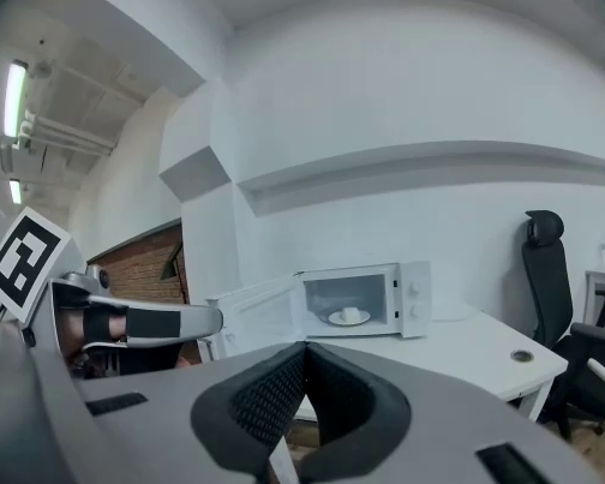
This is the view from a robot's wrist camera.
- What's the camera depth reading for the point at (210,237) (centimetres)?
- 86.5 centimetres
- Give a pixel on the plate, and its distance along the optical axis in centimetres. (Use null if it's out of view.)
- (337,318), 61.3 centimetres
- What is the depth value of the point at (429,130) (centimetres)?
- 59.9 centimetres
